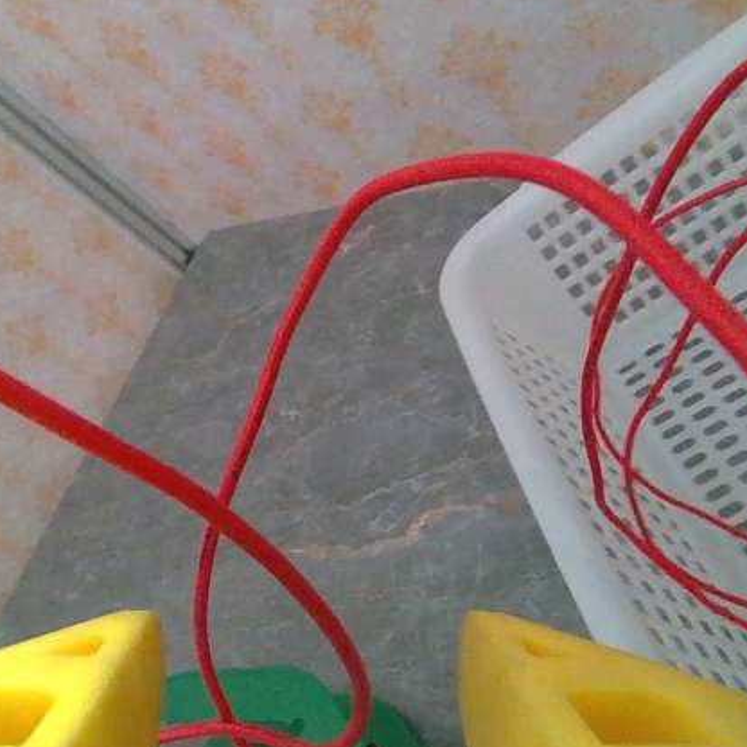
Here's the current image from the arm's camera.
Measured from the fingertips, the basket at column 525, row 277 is 298 mm away.
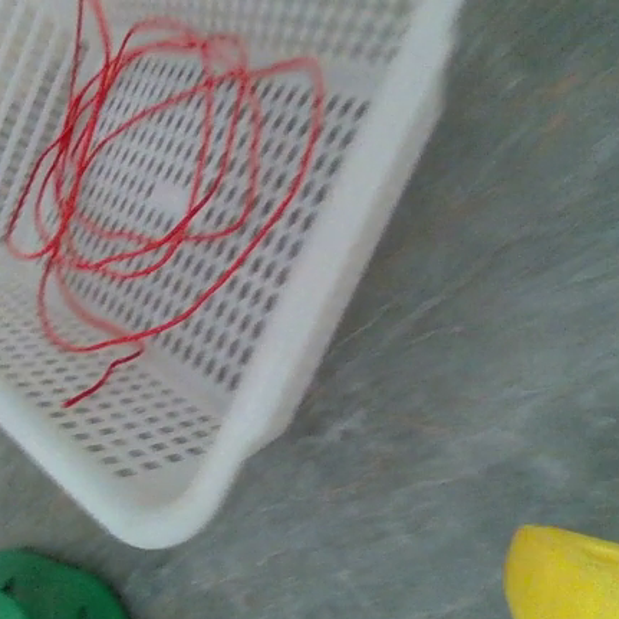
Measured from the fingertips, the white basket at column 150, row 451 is 166 mm away.
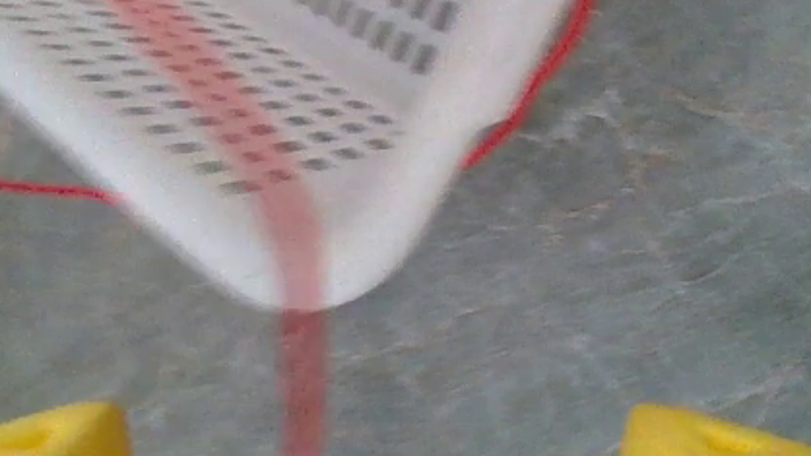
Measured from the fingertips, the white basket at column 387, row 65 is 185 mm away.
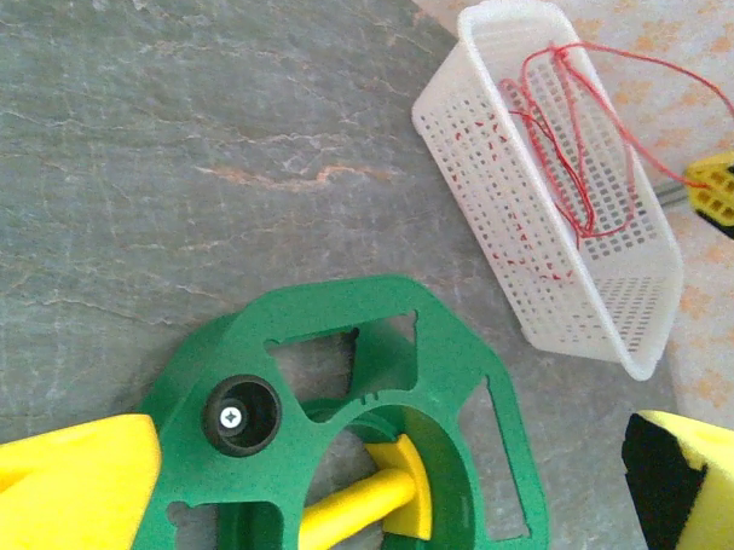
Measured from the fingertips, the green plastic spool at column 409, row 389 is 182 mm away.
